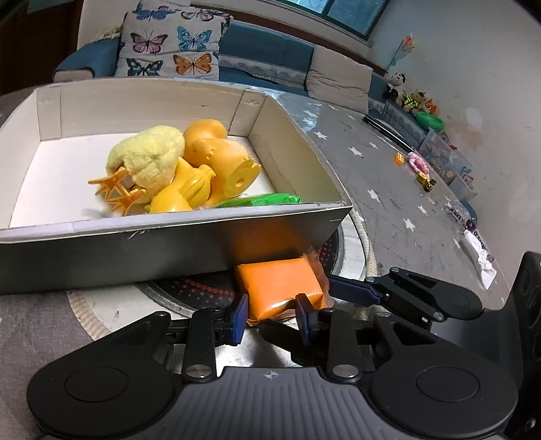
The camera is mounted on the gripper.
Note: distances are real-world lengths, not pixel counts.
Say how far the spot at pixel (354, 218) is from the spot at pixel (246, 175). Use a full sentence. Taking depth into account, the spot at pixel (354, 218) and the spot at pixel (246, 175) are 14.7 cm apart.
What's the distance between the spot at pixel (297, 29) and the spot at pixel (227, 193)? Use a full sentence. The spot at pixel (297, 29) and the spot at pixel (227, 193) are 217.6 cm apart.
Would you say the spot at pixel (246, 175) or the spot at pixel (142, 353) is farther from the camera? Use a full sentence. Depth comparison of the spot at pixel (246, 175) and the spot at pixel (142, 353): the farther is the spot at pixel (246, 175).
